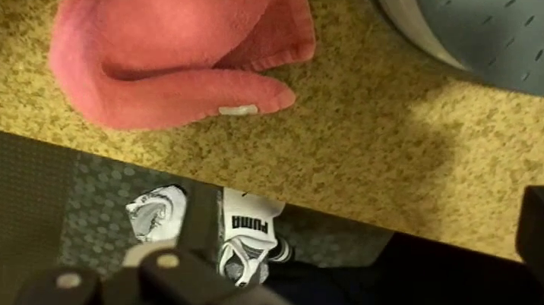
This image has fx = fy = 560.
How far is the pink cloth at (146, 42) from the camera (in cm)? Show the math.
Real size ≈ 17.9 cm
Edge pixels: (49, 57), (311, 18)
Size in the image = √((311 − 49)² + (57 − 18)²) = 265 px
Distance from the camera = focal length × real size / size in the image = 560 × 17.9 / 265 = 37.8 cm
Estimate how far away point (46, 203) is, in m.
1.73
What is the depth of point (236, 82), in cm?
39.5
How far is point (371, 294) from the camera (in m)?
0.82
